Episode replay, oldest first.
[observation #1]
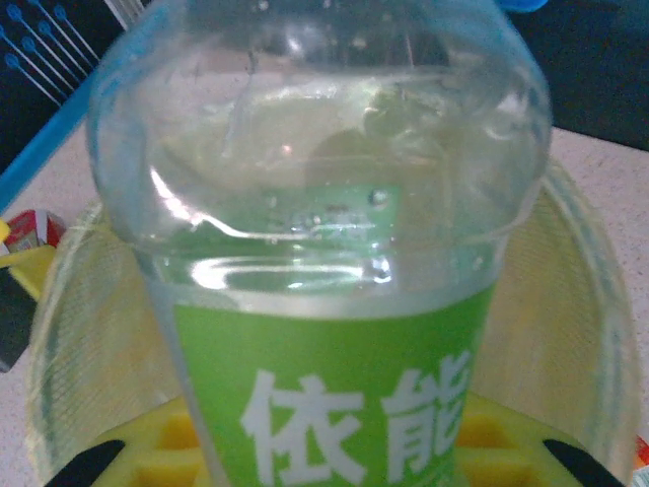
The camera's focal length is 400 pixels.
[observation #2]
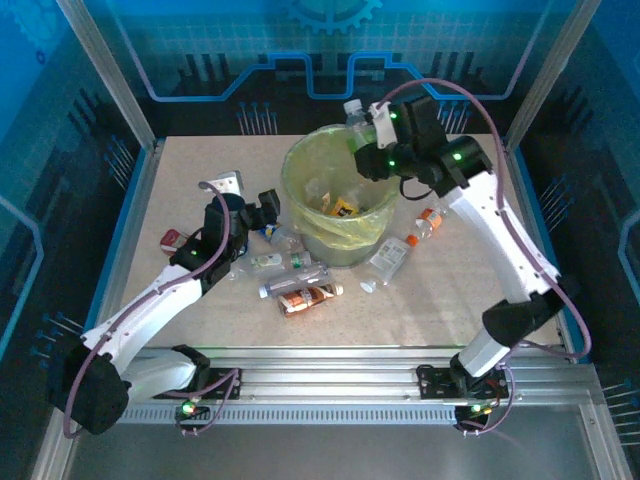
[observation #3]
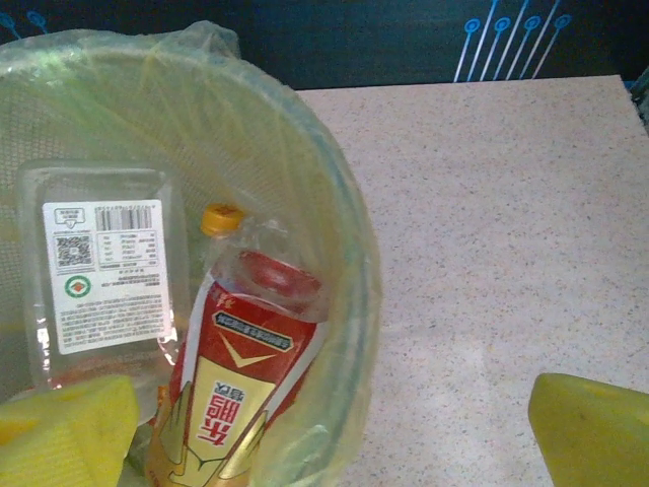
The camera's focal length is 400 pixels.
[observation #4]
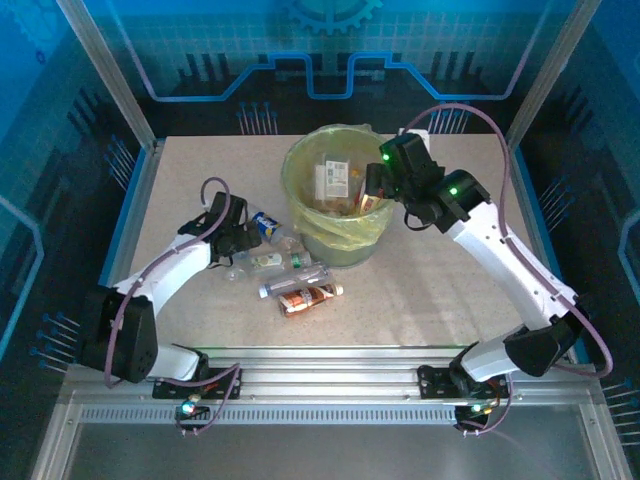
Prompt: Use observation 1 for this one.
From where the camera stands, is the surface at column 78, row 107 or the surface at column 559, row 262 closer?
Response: The surface at column 559, row 262

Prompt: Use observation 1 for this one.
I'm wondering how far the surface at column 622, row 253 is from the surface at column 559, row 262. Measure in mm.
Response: About 340 mm

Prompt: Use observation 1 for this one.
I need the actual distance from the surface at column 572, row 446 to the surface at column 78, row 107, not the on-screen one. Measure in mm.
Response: About 807 mm

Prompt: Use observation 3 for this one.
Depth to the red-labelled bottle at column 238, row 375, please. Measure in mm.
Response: About 187 mm

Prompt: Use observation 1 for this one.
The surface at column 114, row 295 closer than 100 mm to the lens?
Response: Nope

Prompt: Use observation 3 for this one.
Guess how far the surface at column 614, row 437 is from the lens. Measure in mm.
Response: About 69 mm

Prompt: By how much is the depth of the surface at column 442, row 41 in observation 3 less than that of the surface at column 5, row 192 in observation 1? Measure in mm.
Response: 104 mm

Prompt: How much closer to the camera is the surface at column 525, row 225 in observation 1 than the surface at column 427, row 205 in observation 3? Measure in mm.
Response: 272 mm

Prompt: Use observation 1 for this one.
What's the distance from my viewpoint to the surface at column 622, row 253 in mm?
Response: About 436 mm

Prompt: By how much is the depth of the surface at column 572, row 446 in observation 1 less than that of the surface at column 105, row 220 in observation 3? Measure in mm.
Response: 166 mm

